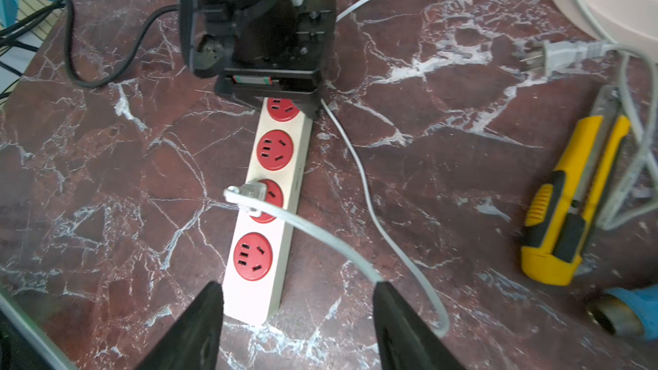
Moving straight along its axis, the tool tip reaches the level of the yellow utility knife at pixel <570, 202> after 3.6 in.
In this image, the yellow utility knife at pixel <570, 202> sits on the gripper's right.
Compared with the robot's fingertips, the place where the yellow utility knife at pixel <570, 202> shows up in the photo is higher.
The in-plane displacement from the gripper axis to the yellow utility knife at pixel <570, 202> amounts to 8.0 in right and 1.0 in down.
